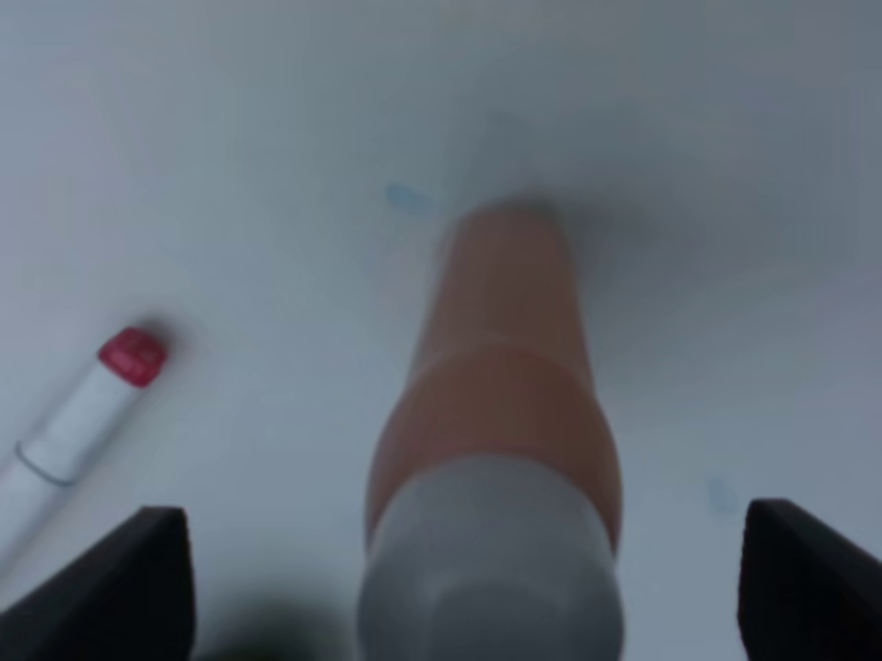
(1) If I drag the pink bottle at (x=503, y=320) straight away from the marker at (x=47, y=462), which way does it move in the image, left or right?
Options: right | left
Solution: right
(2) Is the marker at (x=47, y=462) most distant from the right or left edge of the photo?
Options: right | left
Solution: right
